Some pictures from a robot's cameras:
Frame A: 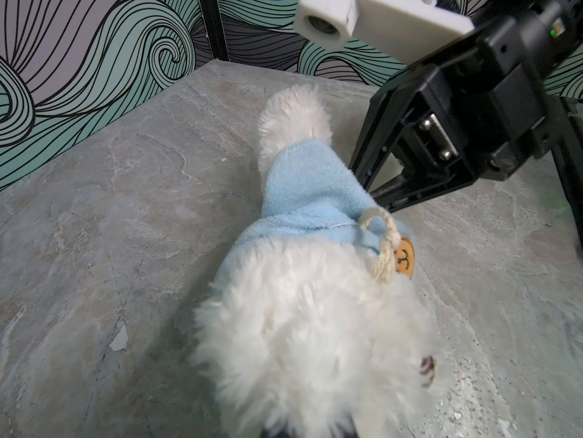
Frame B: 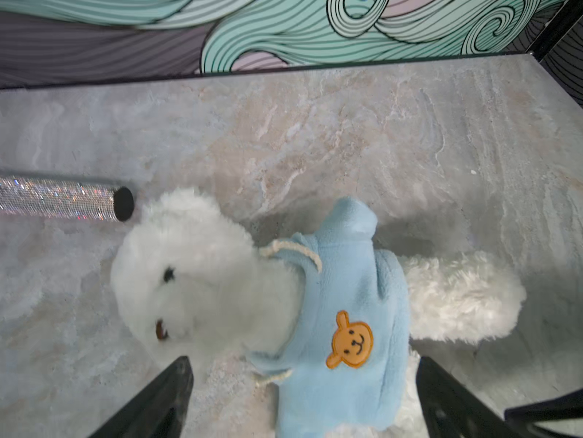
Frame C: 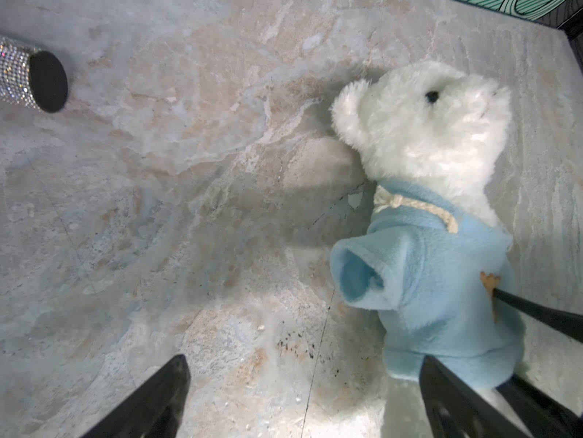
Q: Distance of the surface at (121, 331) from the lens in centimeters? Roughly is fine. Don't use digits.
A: seventeen centimetres
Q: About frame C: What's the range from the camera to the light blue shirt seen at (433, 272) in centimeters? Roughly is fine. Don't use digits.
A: fourteen centimetres
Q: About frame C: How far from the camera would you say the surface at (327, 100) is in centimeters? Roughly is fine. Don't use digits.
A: twenty-seven centimetres
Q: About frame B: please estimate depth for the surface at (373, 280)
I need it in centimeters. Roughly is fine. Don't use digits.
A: nineteen centimetres
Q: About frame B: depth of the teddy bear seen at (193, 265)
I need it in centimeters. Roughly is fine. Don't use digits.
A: eighteen centimetres
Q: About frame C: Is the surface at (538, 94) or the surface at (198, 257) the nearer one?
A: the surface at (198, 257)
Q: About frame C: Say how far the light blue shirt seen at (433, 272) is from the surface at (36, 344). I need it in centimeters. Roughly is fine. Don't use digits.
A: twenty-five centimetres
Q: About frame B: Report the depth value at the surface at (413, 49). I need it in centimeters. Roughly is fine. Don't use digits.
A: fifty-one centimetres
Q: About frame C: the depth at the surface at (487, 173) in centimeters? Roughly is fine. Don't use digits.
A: seventeen centimetres
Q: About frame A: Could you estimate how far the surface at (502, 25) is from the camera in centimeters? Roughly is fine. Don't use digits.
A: ten centimetres
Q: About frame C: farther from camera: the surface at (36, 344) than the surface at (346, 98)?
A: no
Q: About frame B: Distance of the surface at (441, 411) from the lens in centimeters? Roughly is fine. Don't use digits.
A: seven centimetres
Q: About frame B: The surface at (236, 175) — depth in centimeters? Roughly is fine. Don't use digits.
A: thirty-four centimetres
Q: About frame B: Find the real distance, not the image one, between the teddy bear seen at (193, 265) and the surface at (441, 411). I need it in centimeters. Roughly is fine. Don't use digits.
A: sixteen centimetres
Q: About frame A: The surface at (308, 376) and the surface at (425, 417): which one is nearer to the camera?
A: the surface at (308, 376)
